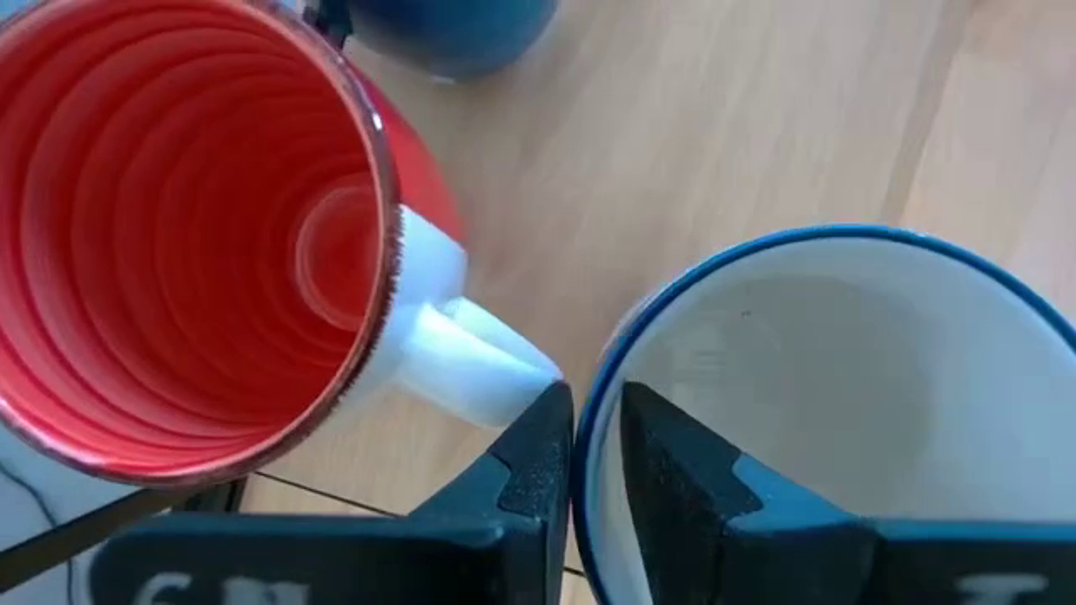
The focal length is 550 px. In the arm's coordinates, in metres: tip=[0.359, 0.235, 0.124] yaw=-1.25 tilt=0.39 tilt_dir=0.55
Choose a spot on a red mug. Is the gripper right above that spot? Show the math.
Red mug: pixel (232, 257)
Going straight down, the gripper lands at: (595, 370)
Error right in the image ≈ -0.096 m
Error up in the image ≈ 0.034 m
Image right, in the arm's axes = (cos(yaw), sin(yaw)) = (cos(-1.25), sin(-1.25)) = (0.315, -0.949)
Image up, in the arm's axes = (-sin(yaw), cos(yaw)) = (0.949, 0.315)
Move = error right * image right + error up * image up = -0.096 * (0.315, -0.949) + 0.034 * (0.949, 0.315) = (0.002, 0.102) m
Goal = tip + move = (0.359, 0.235) + (0.002, 0.102) = (0.361, 0.337) m
Distance to move = sqrt(0.002^2 + 0.102^2) = 0.102 m
Lined up (within 0.02 m)? 0.102 >= 0.02, so no
